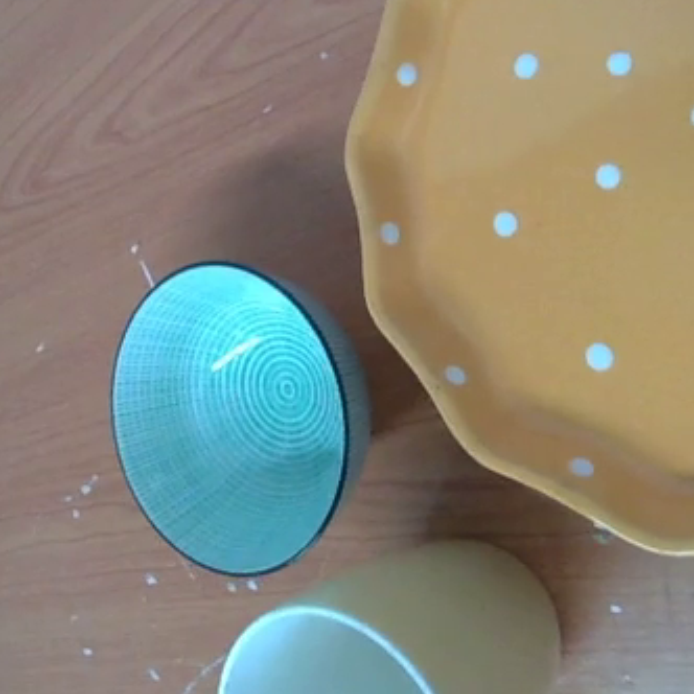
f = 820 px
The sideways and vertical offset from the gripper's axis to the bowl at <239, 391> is 4.1 cm to the left and 14.3 cm down.
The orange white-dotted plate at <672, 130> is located 15.9 cm from the end effector's fingertips.
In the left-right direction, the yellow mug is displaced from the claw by 2.3 cm to the right.
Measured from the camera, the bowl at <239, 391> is 34.5 cm away.
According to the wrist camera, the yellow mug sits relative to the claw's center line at 11.5 cm down.
